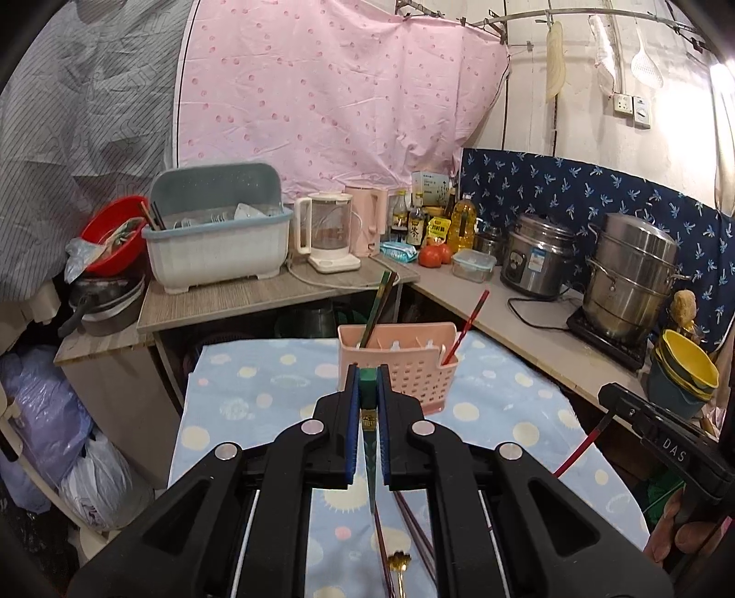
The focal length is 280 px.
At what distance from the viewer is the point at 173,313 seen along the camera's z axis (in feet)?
1.78

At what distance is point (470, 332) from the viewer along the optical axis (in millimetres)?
716

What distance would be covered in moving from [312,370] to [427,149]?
3.683 ft

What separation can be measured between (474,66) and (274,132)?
1002mm

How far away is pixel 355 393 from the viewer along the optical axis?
10.0 cm

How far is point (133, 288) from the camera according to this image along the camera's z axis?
572 millimetres

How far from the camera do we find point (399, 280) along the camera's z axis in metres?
0.83

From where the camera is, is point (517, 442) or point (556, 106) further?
point (556, 106)

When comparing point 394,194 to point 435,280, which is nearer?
point 435,280

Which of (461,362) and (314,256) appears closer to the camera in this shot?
(461,362)

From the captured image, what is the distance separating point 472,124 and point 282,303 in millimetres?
1243

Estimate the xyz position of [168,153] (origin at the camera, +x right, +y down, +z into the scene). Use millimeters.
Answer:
(-614, -447, 624)

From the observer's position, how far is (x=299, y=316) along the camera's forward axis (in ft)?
2.93

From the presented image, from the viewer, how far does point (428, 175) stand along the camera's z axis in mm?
1256

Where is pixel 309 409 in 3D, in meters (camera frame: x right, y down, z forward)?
(-0.097, 0.182, 0.437)

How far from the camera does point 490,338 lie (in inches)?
27.24

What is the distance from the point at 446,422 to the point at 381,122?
1.07 meters
